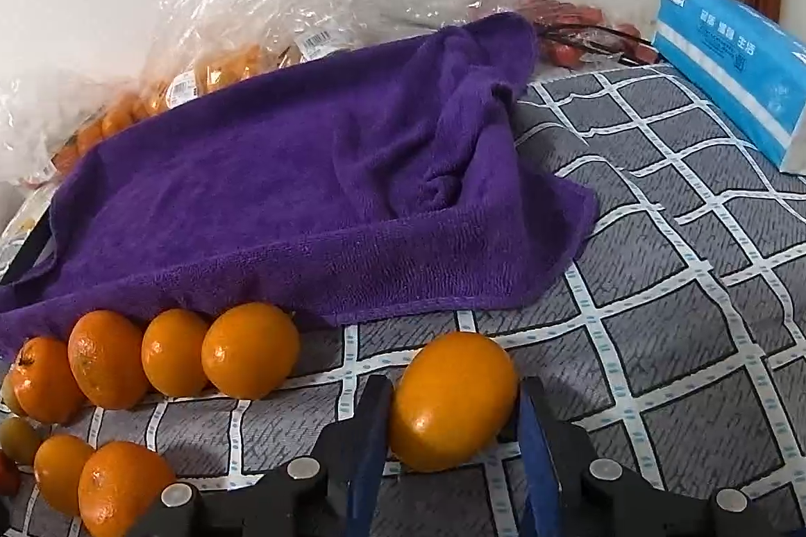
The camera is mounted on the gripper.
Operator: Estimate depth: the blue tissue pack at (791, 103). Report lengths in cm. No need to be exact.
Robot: 15 cm.
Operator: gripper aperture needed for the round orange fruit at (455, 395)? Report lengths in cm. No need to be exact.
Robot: 3 cm.
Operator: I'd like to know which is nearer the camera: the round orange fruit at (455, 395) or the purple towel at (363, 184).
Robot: The round orange fruit.
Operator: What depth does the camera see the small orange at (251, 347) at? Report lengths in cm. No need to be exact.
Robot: 13 cm.
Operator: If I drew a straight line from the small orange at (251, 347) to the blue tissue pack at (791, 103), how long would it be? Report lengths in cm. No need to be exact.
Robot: 26 cm.
